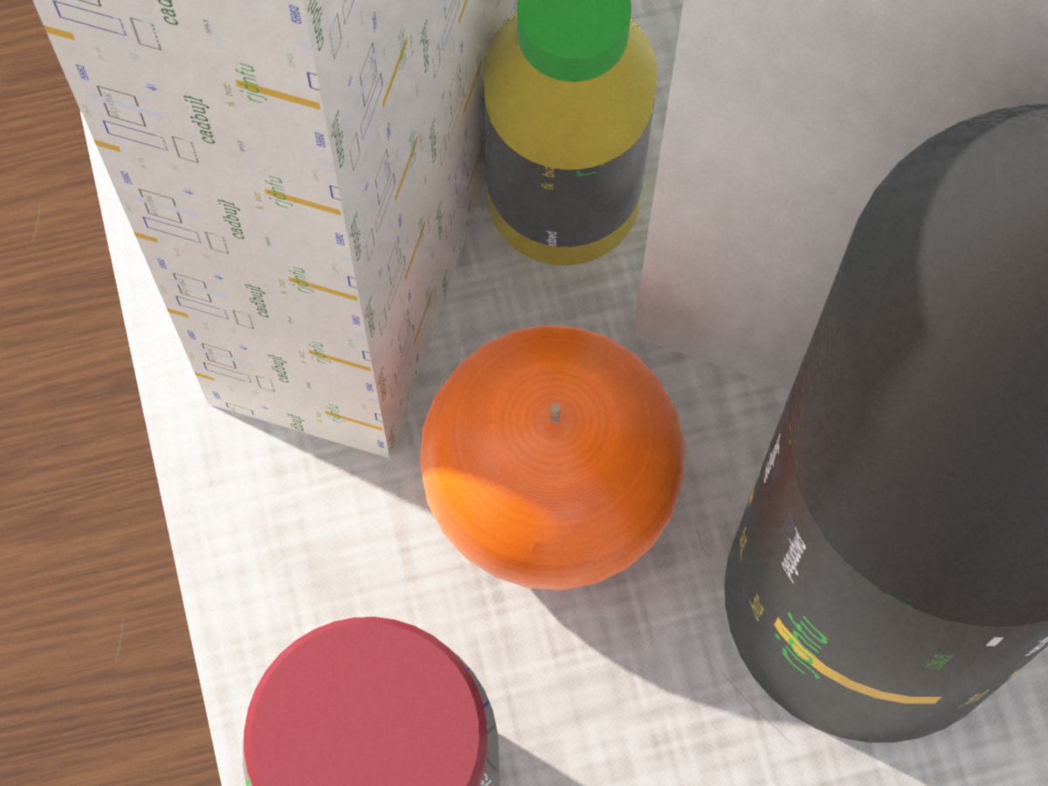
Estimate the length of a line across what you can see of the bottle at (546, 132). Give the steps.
Actual size ≈ 4.7 cm
Opposite edges: (485, 132), (650, 132)
Size in pixels = 650 - 485 = 165 px
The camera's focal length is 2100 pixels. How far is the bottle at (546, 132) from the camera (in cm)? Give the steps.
Distance = focal length * actual size / size in pixels = 2100 * 4.7 / 165 = 59.8 cm
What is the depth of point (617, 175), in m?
0.600
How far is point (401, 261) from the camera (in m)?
0.551
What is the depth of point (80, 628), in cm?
142.0
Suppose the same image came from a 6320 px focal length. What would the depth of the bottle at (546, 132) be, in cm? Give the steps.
Distance = focal length * actual size / size in pixels = 6320 * 4.7 / 165 = 180.0 cm
